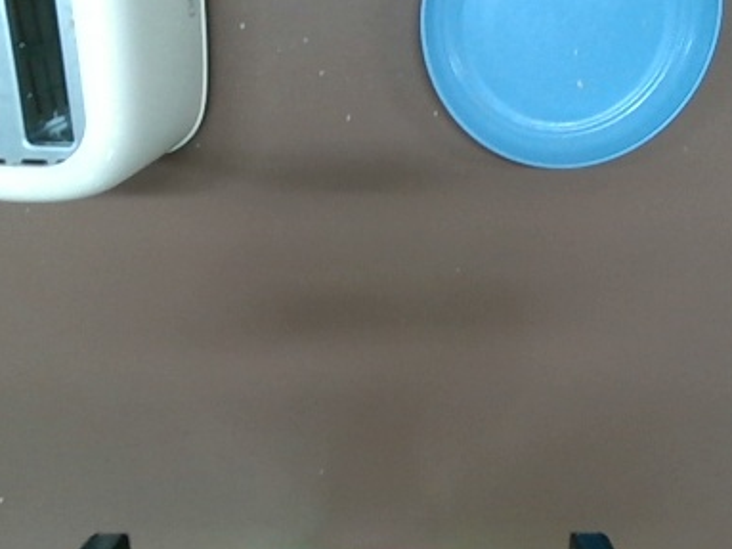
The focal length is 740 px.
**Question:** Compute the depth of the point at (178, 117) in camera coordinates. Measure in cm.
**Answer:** approx. 47.6 cm

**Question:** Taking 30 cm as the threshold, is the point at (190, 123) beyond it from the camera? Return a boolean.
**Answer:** true

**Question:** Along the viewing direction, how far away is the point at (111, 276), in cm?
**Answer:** approx. 59.3 cm

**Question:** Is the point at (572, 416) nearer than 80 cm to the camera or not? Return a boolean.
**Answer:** true

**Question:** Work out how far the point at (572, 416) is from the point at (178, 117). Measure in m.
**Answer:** approx. 0.395 m

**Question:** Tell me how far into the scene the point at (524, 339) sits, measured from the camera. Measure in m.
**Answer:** approx. 0.597 m

